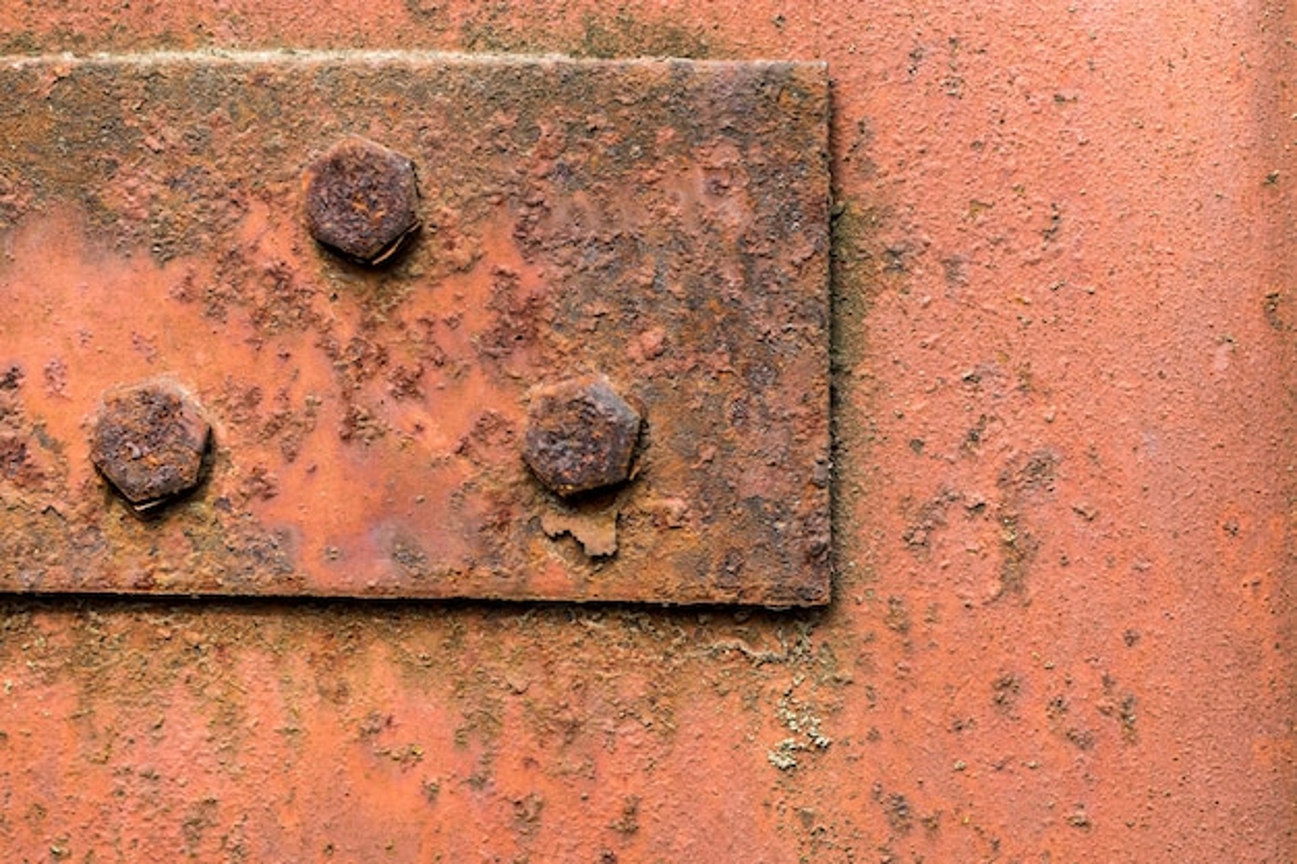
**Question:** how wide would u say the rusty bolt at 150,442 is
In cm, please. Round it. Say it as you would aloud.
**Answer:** two centimetres

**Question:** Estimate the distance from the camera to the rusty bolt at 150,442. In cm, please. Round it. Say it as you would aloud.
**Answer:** twenty-eight centimetres

